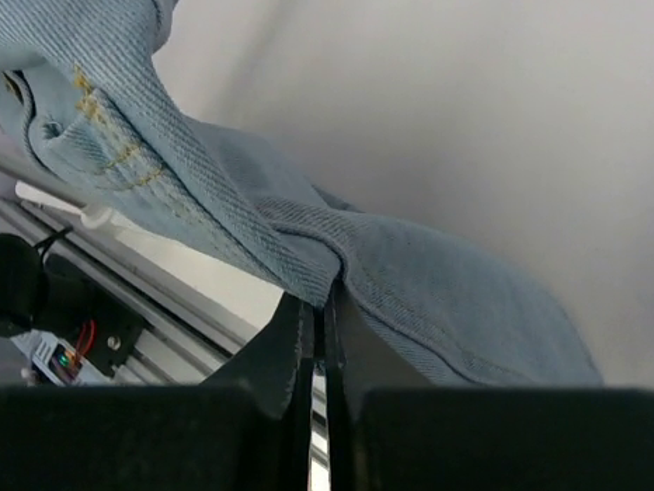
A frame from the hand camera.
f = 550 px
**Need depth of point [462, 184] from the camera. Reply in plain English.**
44.5 cm.

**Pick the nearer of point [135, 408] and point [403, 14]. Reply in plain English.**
Point [135, 408] is the nearer one.

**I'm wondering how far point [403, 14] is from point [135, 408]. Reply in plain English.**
Straight line: 55.6 cm.

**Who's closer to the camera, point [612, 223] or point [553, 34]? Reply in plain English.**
Point [612, 223], by the look of it.

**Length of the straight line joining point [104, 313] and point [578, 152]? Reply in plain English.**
Around 49.0 cm, point to point.

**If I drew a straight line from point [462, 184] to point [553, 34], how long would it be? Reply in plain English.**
Estimated: 14.7 cm.

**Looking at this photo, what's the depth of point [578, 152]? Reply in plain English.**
Its depth is about 40.7 cm.

